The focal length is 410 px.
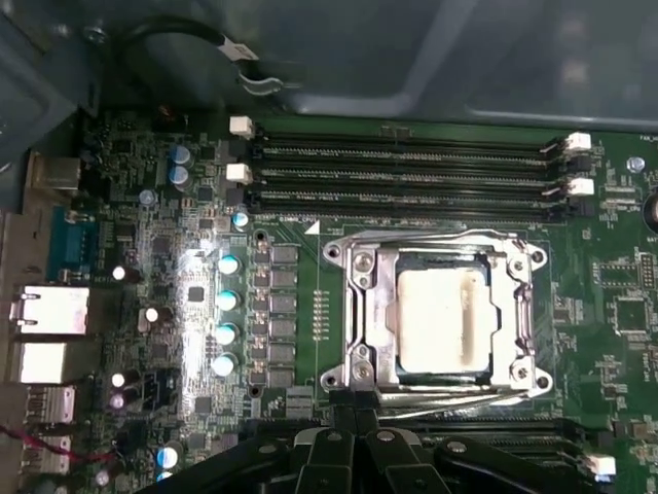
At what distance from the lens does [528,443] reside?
0.176 metres

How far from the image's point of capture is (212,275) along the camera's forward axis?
179 millimetres

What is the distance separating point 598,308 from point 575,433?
0.058 meters

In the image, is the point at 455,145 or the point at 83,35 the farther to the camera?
the point at 455,145

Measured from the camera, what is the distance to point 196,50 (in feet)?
0.475

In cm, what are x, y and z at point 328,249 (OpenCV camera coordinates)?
(0.0, -0.1, 18.4)

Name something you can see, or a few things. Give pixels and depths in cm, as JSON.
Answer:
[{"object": "cpu", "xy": [442, 319], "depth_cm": 17.5}]

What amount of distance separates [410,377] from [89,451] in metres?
0.137

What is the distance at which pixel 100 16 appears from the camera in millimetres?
127

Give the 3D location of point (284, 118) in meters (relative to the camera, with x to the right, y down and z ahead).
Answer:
(-0.021, -0.062, 0.188)

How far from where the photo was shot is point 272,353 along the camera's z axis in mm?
170

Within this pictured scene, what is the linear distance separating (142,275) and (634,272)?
228mm

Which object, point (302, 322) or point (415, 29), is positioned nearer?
point (415, 29)

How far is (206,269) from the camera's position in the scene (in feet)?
0.586

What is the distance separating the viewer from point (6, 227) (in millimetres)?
141

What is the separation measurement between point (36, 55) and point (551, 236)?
209 mm

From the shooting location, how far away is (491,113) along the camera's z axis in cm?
18.8

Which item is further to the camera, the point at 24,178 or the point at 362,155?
the point at 362,155
